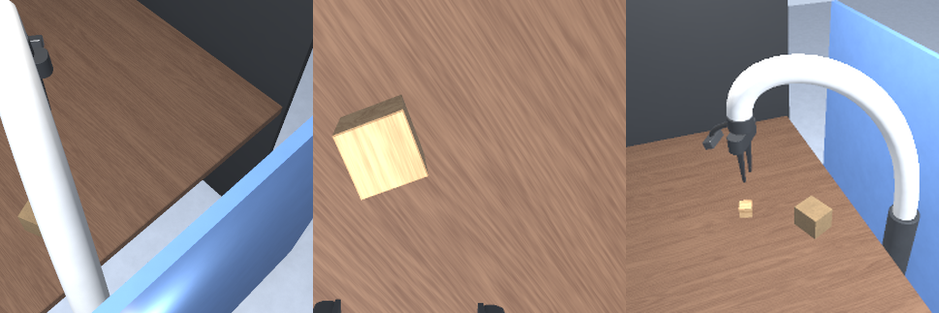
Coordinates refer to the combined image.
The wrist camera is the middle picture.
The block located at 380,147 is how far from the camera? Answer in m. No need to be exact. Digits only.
0.21
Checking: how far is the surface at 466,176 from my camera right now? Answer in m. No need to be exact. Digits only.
0.26
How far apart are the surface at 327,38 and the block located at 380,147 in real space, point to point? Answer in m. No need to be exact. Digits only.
0.07
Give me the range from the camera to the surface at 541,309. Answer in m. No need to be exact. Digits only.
0.31
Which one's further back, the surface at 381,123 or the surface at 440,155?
surface at 440,155
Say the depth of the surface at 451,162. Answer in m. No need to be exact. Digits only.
0.26
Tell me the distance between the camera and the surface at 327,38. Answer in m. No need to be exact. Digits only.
0.22
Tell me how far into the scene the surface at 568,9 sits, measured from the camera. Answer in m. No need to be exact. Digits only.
0.24
